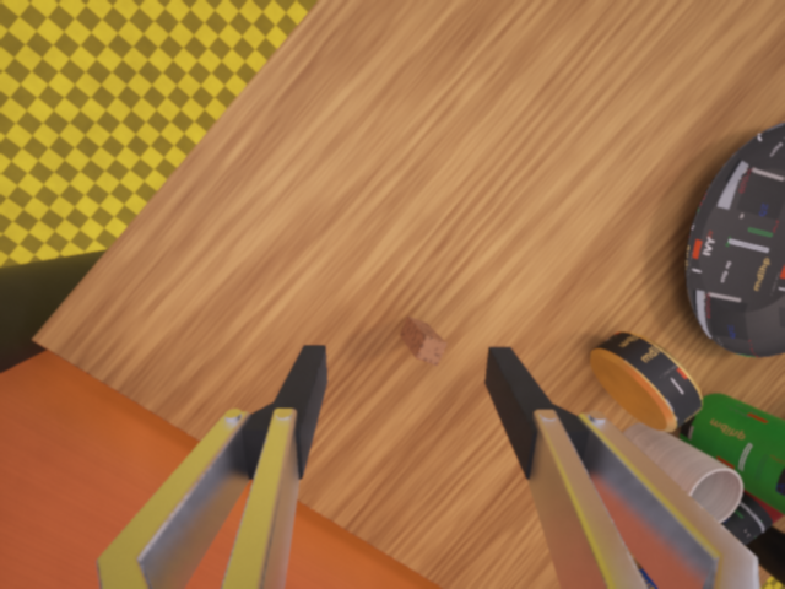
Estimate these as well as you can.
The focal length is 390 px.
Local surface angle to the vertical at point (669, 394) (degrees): 71
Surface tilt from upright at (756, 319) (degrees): 66
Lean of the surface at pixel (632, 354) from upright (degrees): 19
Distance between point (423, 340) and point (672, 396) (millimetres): 197
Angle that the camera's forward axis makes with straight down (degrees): 16
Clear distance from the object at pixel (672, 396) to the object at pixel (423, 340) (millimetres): 149
